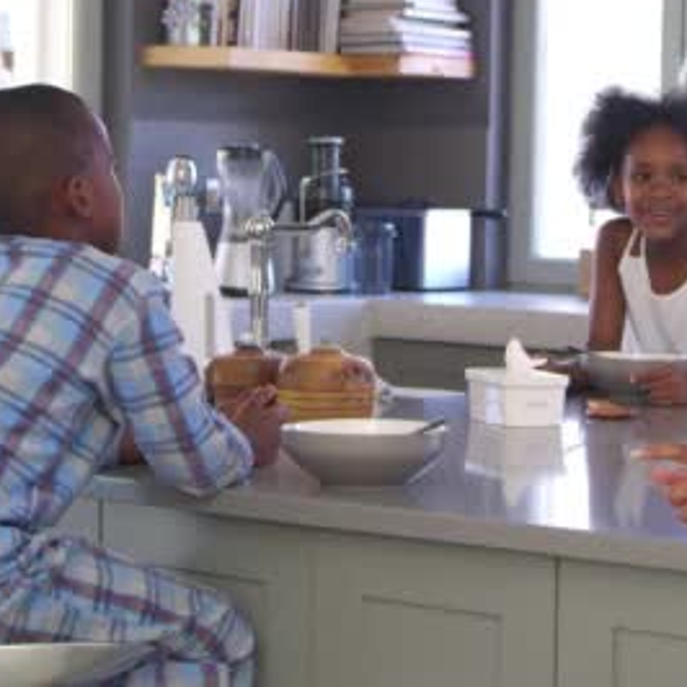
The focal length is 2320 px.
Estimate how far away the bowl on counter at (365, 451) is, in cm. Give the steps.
Edge pixels: (283, 447), (443, 447)
True size ≈ 18.2 cm
Size in pixels = 443 - 283 = 160 px
Distance from the camera = focal length × true size / size in pixels = 2320 × 18.2 / 160 = 263.9 cm
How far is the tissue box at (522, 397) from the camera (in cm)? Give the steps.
Edge pixels: (466, 394), (565, 403)
True size ≈ 13.9 cm
Size in pixels = √((565 - 466)² + (403 - 394)²) = 99 px
Distance from the camera = focal length × true size / size in pixels = 2320 × 13.9 / 99 = 325.7 cm
